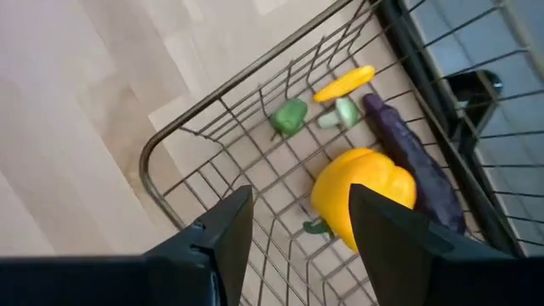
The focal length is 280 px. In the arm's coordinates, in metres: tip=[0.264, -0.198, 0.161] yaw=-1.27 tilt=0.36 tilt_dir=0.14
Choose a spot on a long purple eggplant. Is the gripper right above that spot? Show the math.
Long purple eggplant: at (411, 157)
Going straight down, the gripper lands at: (270, 172)
Error right in the picture ≈ 0.124 m
Error up in the picture ≈ 0.016 m
Picture right, in the arm's axes = (cos(yaw), sin(yaw)) = (cos(-1.27), sin(-1.27)) = (0.296, -0.955)
Picture up, in the arm's axes = (-sin(yaw), cos(yaw)) = (0.955, 0.296)
Move = error right × picture right + error up × picture up = 0.124 × (0.296, -0.955) + 0.016 × (0.955, 0.296) = (0.052, -0.114) m
Target = tip + move = (0.264, -0.198) + (0.052, -0.114) = (0.316, -0.312) m
Length of the move = √(0.052² + (-0.114)²) = 0.125 m
Lined up (within 0.02 m)? 0.125 ≥ 0.02, so no
